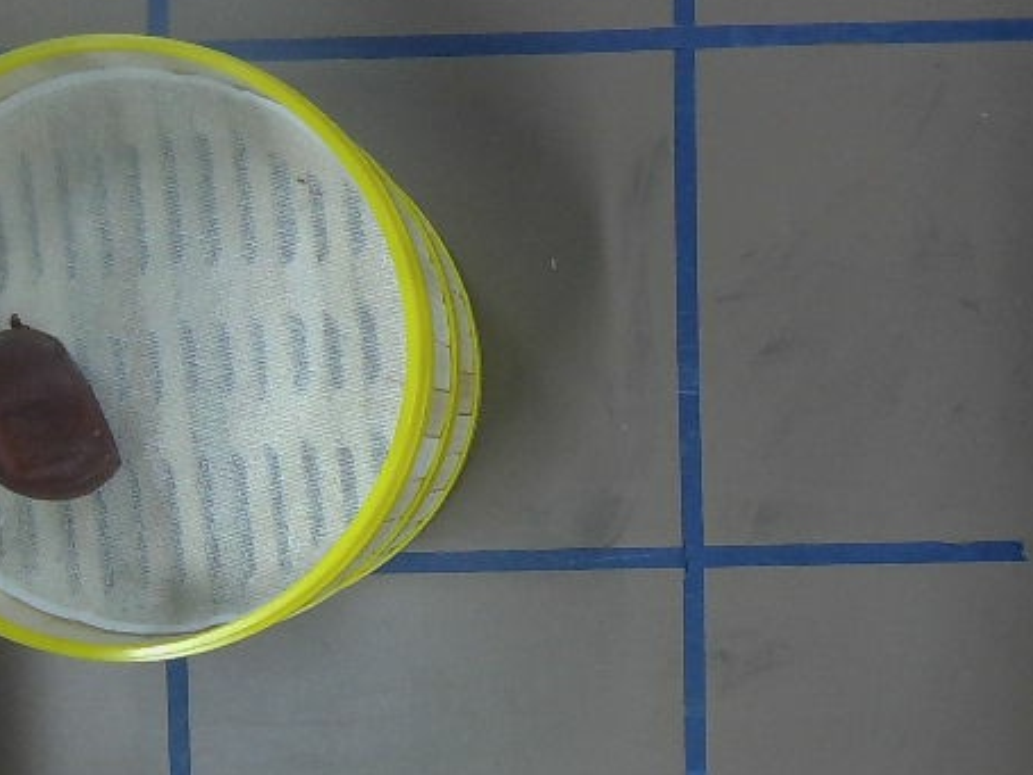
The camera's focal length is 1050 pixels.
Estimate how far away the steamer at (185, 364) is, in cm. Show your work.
Physical span ≈ 21.4 cm
Edge pixels: (185, 44), (185, 655)
Apparent span = 655 - 44 = 611 px
Depth = focal length × physical span / apparent span = 1050 × 21.4 / 611 = 36.8 cm
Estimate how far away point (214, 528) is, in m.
0.403
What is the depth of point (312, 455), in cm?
40.1
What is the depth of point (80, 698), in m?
0.494
